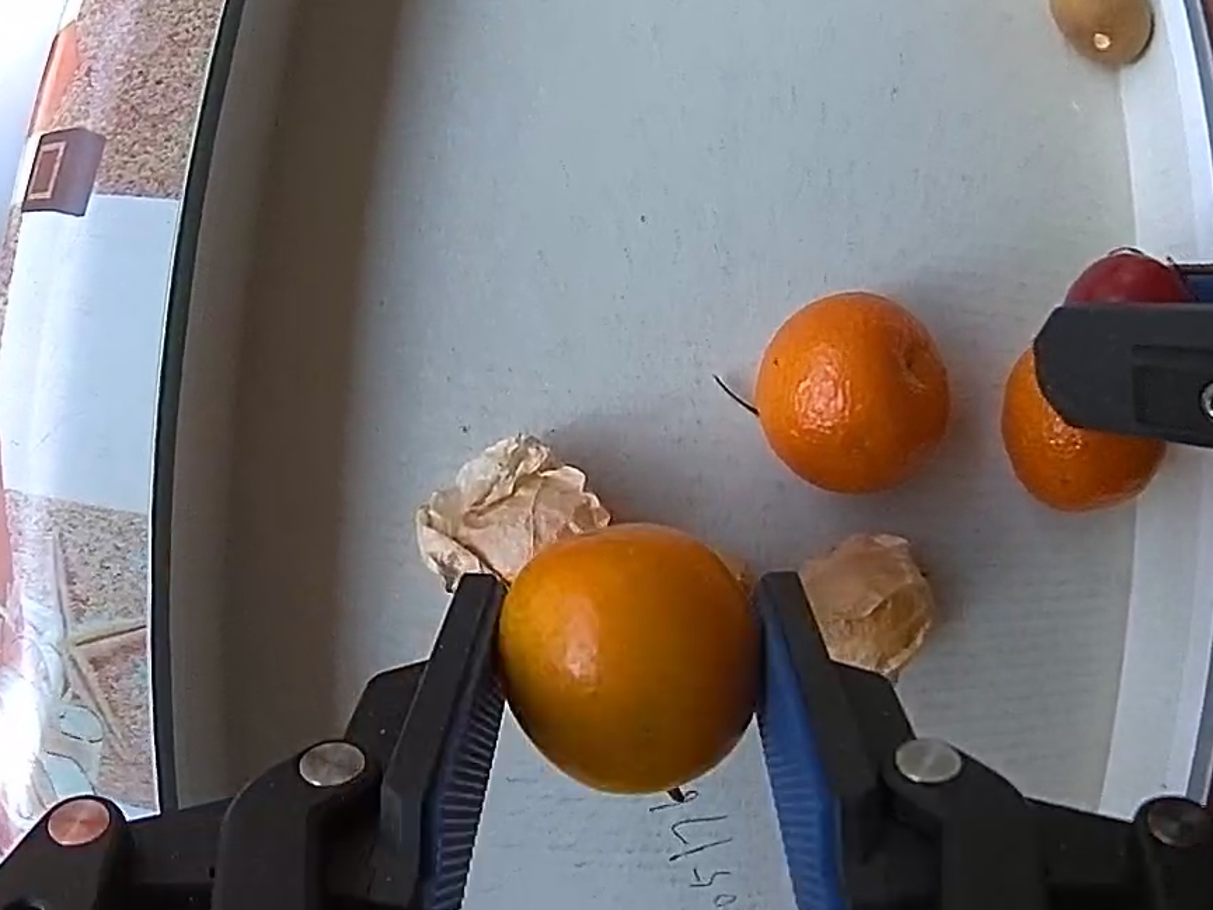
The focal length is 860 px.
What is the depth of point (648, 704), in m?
0.09
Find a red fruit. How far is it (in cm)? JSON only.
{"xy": [1125, 272], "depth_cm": 11.6}
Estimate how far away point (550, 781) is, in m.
0.15
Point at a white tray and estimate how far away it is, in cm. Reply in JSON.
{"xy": [612, 45], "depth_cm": 16.7}
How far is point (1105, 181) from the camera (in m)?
0.18
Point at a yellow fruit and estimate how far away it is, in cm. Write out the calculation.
Position in the image: (627, 633)
Edge pixels: (506, 694), (755, 625)
Size in the image = sqrt((755 - 506)^2 + (694 - 625)^2) = 258 px
Real size: about 3.1 cm
Distance from the camera = focal length * real size / size in the image = 860 * 3.1 / 258 = 10.3 cm
